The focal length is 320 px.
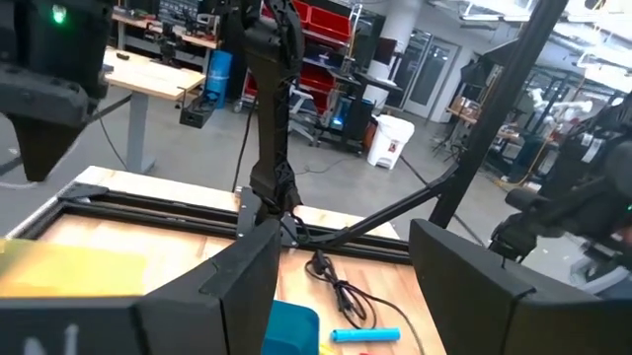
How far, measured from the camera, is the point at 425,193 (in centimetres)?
66.7

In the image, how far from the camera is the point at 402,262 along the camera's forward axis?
2.454ft

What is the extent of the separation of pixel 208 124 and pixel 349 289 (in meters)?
3.437

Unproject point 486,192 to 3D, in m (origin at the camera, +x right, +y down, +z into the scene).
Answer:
(2.368, 0.174, 4.494)

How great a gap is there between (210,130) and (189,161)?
34.03 inches

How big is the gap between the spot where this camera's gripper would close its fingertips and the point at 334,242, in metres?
0.593

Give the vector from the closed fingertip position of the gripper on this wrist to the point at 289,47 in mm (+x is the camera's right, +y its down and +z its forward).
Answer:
(-49, -199, 323)

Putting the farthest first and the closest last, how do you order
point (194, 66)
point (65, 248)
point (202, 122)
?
point (194, 66)
point (202, 122)
point (65, 248)

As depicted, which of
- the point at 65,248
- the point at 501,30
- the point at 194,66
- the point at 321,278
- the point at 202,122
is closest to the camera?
the point at 65,248

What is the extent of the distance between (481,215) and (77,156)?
12.877 feet

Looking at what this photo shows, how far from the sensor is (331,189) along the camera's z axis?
122.84 inches

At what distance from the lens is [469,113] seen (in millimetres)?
5085

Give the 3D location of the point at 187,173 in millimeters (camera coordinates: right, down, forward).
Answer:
(-1055, -59, 2557)

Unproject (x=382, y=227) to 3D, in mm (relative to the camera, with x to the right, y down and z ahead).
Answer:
(174, 127, 869)

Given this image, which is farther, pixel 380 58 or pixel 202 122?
pixel 380 58

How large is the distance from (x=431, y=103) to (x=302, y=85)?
95.17 inches

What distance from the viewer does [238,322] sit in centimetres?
6.6

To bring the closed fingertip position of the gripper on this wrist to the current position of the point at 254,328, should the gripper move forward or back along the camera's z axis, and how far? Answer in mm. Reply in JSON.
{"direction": "back", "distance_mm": 32}

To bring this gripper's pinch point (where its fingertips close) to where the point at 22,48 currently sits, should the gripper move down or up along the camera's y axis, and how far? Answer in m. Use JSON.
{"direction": "up", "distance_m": 0.115}

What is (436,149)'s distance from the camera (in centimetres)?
523.9

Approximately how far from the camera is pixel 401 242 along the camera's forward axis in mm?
804

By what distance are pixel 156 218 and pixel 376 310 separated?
447 millimetres

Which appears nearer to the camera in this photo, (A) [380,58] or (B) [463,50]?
(A) [380,58]

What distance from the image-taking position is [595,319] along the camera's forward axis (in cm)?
4.4

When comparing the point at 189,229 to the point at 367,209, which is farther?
the point at 367,209

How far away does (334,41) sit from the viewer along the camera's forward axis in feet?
14.279

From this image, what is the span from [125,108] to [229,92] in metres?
1.366
